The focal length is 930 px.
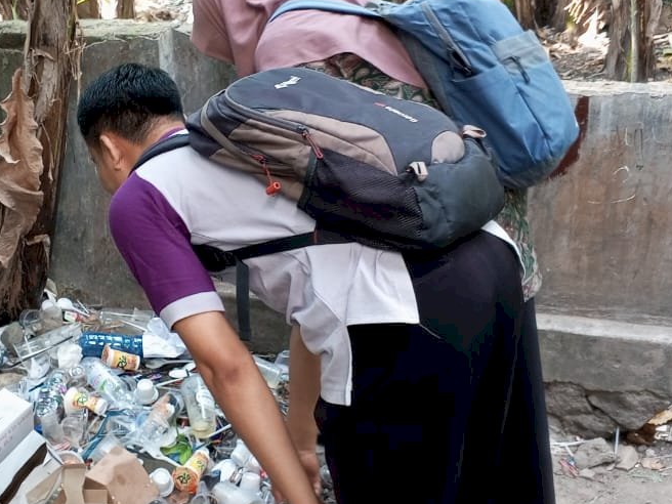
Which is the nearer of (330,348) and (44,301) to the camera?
(330,348)

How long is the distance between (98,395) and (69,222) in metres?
0.72

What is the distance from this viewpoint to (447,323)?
1560 mm

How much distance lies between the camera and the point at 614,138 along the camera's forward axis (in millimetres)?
2824

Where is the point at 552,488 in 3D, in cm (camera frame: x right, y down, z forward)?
(48, 53, 219)

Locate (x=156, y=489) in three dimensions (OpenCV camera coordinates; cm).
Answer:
(-48, 64, 247)

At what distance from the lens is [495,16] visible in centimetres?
177

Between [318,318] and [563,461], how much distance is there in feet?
5.63

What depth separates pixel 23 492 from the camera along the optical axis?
2.40m

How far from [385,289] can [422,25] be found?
0.54 metres

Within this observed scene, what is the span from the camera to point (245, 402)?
1483mm

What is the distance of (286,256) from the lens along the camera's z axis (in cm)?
151

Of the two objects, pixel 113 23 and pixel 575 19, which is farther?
pixel 575 19

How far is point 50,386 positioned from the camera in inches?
115

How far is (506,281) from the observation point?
1637 mm

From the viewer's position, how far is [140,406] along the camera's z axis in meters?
2.92

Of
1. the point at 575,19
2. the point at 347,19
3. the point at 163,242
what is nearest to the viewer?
the point at 163,242

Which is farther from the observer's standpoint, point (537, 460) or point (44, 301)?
point (44, 301)

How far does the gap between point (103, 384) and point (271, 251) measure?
1.63 meters

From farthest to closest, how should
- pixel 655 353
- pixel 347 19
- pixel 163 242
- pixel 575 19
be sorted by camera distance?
pixel 575 19 → pixel 655 353 → pixel 347 19 → pixel 163 242

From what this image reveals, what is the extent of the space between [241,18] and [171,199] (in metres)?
0.80

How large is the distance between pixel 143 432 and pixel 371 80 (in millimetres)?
1500

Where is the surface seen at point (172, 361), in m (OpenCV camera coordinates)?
(-0.55, 0.37, 3.10)
